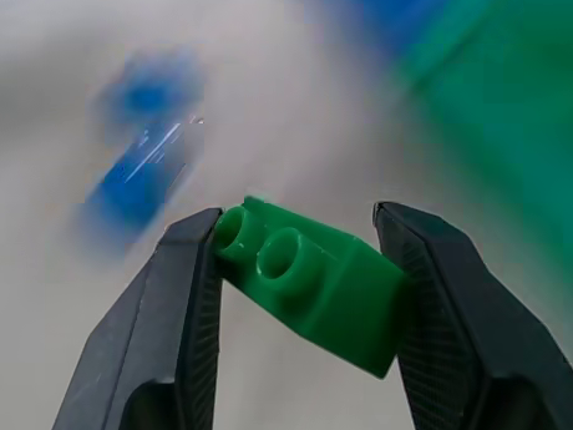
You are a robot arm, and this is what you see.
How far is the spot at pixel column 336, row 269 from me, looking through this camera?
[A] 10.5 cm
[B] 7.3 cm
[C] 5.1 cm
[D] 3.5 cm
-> B
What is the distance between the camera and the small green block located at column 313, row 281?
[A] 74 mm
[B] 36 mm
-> A
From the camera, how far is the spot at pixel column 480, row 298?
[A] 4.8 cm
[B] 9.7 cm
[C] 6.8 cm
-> C
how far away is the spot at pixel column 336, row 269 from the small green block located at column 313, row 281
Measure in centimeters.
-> 0.4 cm
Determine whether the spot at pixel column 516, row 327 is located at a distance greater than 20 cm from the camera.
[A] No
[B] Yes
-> A
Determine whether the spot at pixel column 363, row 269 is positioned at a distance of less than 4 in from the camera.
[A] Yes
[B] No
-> A
